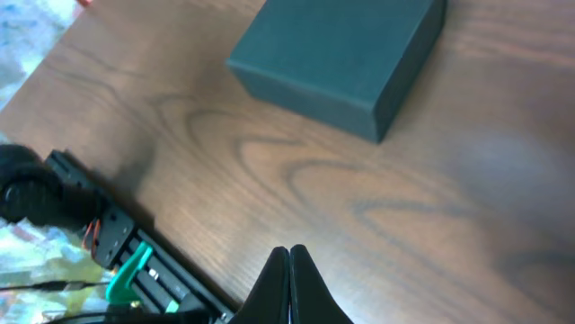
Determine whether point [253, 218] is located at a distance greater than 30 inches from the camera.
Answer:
No.
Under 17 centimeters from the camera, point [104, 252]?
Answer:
No.
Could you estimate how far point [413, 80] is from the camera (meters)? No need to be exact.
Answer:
0.35
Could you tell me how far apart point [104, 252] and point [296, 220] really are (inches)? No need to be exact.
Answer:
10
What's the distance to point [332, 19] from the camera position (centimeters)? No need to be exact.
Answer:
32
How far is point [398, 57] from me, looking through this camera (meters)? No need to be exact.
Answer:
0.28
